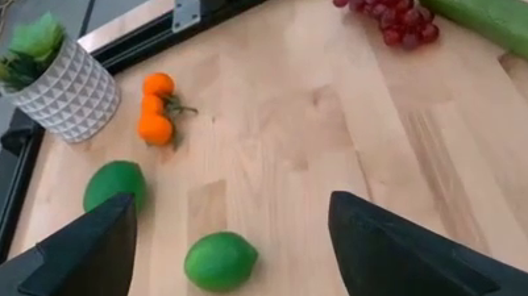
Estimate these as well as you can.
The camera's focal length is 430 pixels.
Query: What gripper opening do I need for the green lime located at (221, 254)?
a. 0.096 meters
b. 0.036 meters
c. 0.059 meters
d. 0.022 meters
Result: c
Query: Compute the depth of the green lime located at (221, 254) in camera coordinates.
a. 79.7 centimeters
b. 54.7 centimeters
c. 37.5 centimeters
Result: c
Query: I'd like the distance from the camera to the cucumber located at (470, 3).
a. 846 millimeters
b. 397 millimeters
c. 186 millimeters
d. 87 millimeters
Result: b
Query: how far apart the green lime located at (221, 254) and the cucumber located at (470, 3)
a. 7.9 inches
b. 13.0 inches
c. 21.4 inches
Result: b
